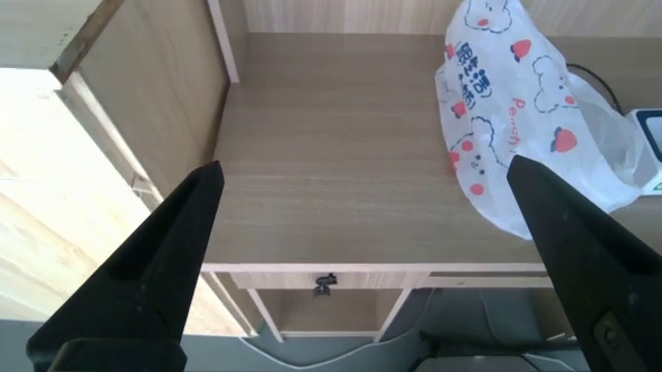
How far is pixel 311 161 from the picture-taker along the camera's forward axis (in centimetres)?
53.7

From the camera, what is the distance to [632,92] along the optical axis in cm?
64.8

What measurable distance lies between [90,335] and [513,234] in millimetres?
469

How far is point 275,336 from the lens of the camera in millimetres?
984

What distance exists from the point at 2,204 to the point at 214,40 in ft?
1.143

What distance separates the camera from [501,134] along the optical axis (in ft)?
1.518

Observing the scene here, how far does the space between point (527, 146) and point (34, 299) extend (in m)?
0.963

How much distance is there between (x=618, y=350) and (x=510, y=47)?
476 millimetres

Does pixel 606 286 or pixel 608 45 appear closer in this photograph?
pixel 606 286

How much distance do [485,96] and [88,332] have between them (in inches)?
19.71

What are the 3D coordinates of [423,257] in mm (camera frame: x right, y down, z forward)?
(114, 89, 459)

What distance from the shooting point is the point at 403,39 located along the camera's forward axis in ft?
2.321

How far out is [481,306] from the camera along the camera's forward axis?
113.3cm

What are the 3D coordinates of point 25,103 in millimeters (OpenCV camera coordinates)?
(-240, -65, 285)

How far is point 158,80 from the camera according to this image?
406 mm

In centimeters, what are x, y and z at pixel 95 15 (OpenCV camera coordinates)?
(-19.5, -14.1, 29.9)

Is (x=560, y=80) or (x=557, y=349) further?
(x=557, y=349)

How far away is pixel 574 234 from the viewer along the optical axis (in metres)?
0.094

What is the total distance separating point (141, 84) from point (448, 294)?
41.65 inches

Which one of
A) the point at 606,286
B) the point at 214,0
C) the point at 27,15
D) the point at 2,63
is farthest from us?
the point at 214,0

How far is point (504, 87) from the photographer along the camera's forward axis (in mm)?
463

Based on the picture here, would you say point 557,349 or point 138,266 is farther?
point 557,349

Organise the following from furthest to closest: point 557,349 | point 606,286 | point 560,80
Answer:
point 557,349 → point 560,80 → point 606,286
